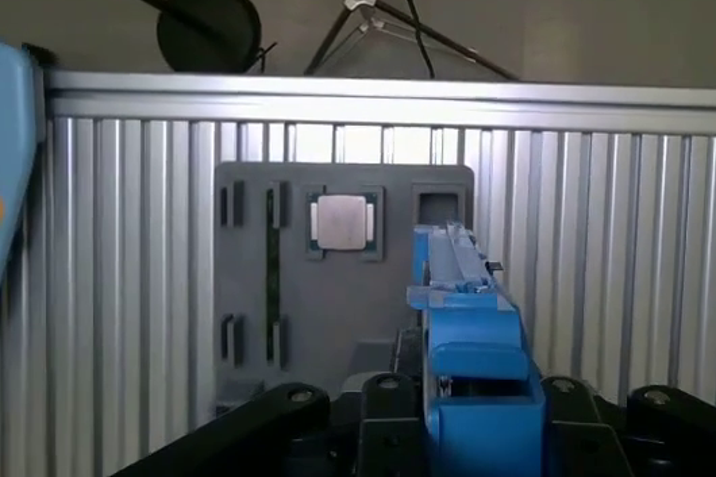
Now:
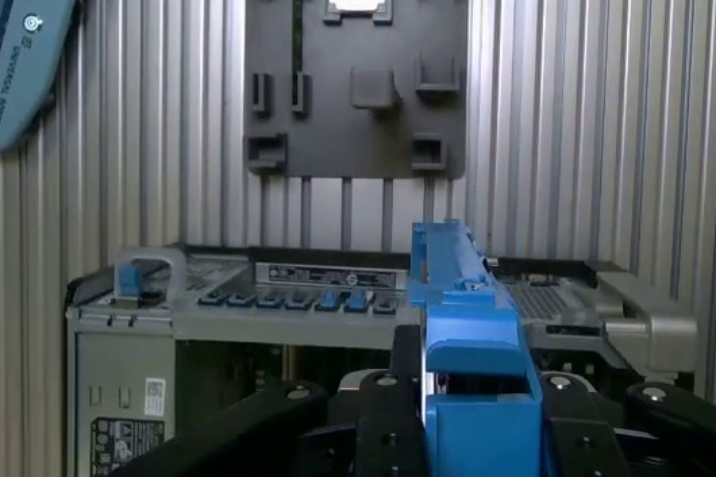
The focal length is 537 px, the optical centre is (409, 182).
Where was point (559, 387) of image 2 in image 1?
on the gripper
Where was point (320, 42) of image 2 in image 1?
[301, 280]
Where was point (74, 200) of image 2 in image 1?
[17, 450]
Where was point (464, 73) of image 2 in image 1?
hidden
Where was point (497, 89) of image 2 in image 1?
hidden
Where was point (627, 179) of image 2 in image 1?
hidden
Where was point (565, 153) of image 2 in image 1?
hidden
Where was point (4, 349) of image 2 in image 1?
out of view
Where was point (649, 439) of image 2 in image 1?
on the gripper
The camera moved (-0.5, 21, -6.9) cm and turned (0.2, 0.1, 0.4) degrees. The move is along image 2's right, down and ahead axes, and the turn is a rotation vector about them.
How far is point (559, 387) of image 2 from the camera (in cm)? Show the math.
Same point in image 1: it moves with the camera, so can't triangulate
Estimated depth ≈ 11.4 cm
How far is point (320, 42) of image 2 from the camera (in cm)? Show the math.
Same point in image 1: (301, 280)
Lens distortion: small
Without the rotation = (301, 280) rotated by (-0.2, -0.1, -0.4) degrees = (301, 283)
Disparity in y = 283 - 42 = 241 px
Pixels from centre = 283 - 182 = 101 px
Depth = (focal length × move down - pixels from centre × move ahead) / disparity = (537 × 21 - 101 × (-6.9)) / 241 = (11277 - (-696.9)) / 241 = 11973.9 / 241 = 49.7 cm
